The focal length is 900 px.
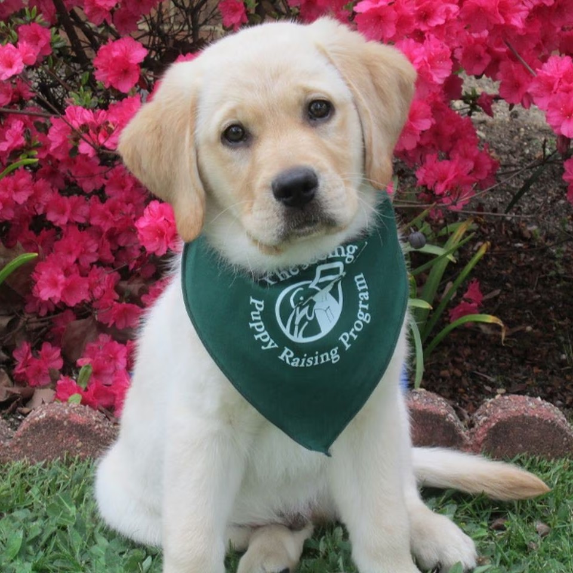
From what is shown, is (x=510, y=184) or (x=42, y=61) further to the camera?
(x=510, y=184)

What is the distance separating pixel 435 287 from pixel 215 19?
93.6 inches

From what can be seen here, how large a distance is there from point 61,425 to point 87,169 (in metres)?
1.15

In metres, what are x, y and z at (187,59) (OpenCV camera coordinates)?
(-0.39, -0.88, 3.51)

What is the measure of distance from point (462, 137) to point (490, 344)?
3.58 feet

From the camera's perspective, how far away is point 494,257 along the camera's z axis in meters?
4.79

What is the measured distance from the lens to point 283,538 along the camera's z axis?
2930mm

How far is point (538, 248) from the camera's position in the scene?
15.3 feet

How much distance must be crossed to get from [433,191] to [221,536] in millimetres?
1809

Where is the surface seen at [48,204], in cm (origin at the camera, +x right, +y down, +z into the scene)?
(-105, -36, 398)

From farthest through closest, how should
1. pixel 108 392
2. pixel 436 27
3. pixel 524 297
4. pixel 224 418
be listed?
pixel 524 297, pixel 108 392, pixel 436 27, pixel 224 418

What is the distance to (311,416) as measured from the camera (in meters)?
2.65

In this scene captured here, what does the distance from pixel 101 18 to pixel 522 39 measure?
171 cm

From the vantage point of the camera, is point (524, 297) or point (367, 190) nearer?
point (367, 190)

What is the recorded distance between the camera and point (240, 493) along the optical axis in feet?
9.48

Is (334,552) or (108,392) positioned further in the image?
(108,392)

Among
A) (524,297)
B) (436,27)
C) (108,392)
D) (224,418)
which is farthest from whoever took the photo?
(524,297)

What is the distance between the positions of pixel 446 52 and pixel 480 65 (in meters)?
0.39

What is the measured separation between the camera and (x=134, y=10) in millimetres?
3859

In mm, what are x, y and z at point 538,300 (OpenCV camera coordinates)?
(1267, 71, 4551)

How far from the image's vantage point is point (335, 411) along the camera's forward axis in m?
2.66

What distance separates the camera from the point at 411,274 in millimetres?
3988

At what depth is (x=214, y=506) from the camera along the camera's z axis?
260 cm
